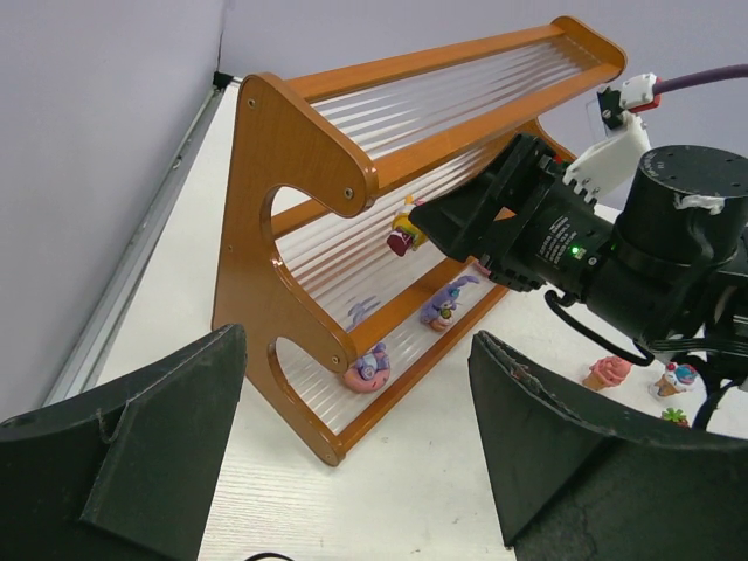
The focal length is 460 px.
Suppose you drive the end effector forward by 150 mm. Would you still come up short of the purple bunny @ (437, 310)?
yes
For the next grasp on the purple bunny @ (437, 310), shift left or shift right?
right
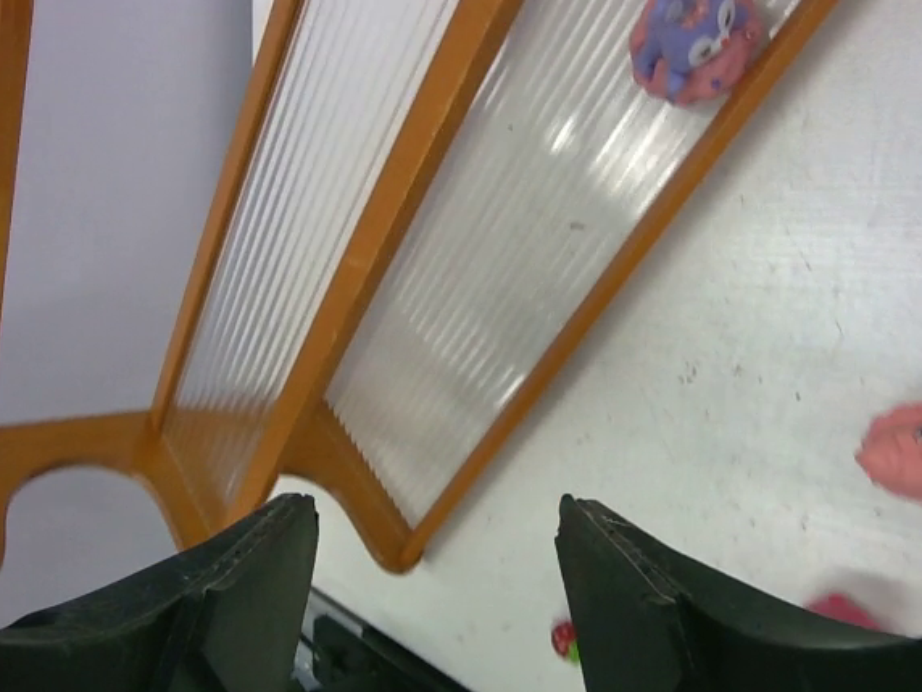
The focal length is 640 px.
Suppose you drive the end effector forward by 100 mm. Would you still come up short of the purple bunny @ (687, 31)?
yes
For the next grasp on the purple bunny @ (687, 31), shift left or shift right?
right
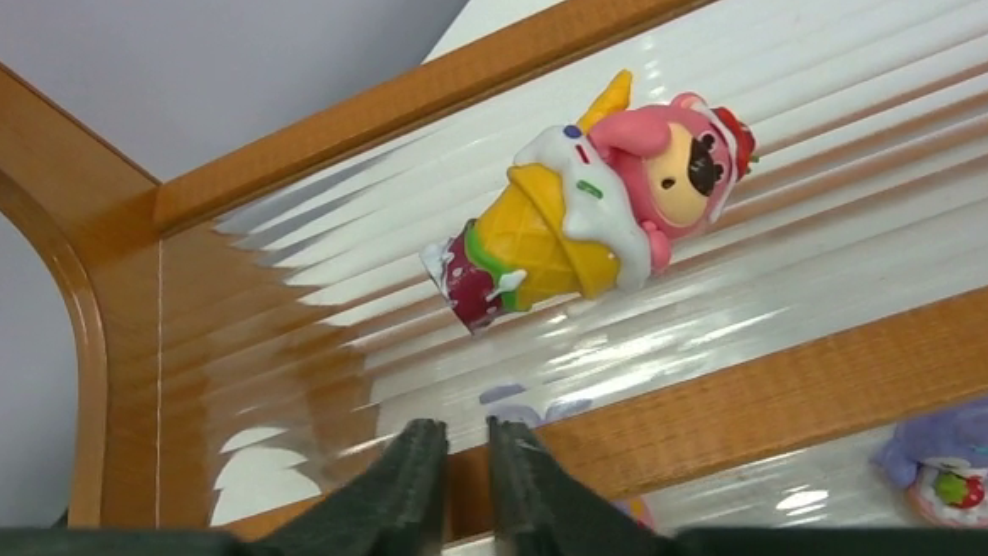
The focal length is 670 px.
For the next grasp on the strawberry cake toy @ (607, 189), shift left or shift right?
right
